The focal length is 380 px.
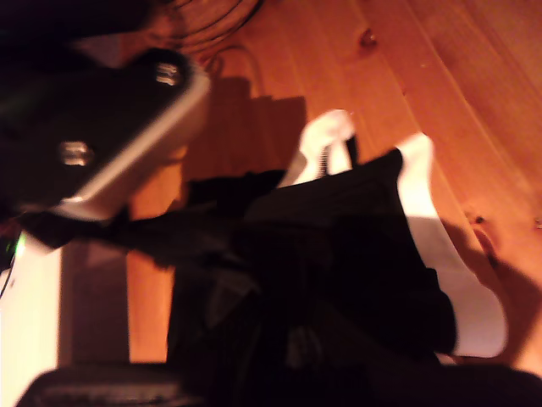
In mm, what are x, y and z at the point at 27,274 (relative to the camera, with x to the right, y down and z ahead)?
(-269, 77, 419)

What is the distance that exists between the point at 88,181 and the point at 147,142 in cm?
2.2

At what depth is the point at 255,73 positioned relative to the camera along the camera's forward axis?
18.04 inches

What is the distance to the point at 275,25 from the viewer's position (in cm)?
48.2

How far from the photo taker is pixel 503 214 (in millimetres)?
311

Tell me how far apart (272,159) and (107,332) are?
23.4cm

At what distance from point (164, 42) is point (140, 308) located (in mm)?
334

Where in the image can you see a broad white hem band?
[450,262]

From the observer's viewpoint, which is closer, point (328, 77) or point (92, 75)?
point (92, 75)

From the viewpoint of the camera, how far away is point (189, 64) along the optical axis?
146 mm

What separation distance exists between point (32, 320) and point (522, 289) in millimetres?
446

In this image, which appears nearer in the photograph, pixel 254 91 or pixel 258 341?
pixel 258 341

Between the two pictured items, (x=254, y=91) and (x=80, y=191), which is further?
(x=254, y=91)

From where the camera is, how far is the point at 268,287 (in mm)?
117

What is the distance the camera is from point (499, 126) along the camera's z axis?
0.343m

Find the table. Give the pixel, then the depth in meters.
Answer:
(440, 75), 0.383 meters

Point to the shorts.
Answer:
(339, 255)

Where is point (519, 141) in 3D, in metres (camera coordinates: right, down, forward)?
(0.209, -0.054, 0.333)

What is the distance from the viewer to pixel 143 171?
0.429 ft

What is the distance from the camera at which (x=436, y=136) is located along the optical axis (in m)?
0.357
